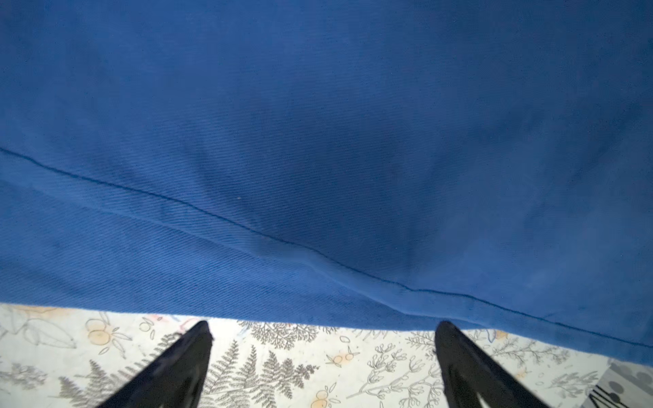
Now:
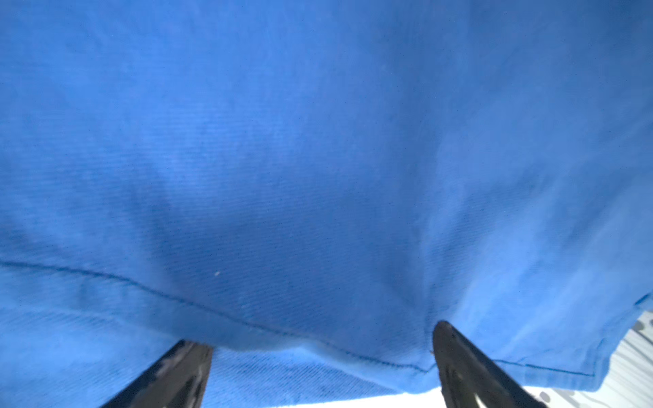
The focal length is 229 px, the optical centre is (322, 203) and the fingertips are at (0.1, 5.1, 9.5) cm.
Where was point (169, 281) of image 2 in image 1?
[208, 203]
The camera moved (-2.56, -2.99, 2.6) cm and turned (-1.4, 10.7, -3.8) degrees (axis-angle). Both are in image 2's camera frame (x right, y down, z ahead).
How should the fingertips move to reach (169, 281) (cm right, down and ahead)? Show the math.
Same point in image 1: (208, 203)
Lens distortion: small
Without the rotation = (208, 203) rotated by (1.4, -10.7, 3.8) degrees = (149, 187)
Disparity in y = 187 − 281 = -94 px
Pixels from centre = 187 − 203 = -16 px
Depth = (focal length × move down − pixels from centre × move ahead) ÷ disparity = (229 × (-2.99) − (-16) × 2.6) ÷ (-94) = (-684.71 − (-41.6)) ÷ (-94) = -643.11 ÷ (-94) = 6.8 cm
Right of the camera = (x − centre x) × depth ÷ focal length = (169 − 322) × 6.8 ÷ 229 = -4.5 cm
Down from the camera = (y − centre y) × depth ÷ focal length = (281 − 203) × 6.8 ÷ 229 = 2.3 cm
Offset = (right, down, depth) − fingertips = (-4.5, 2.3, 6.8) − (0.1, 5.1, 9.5) = (-4.6, -2.8, -2.7) cm
Would closing now pinch that exact spot? no
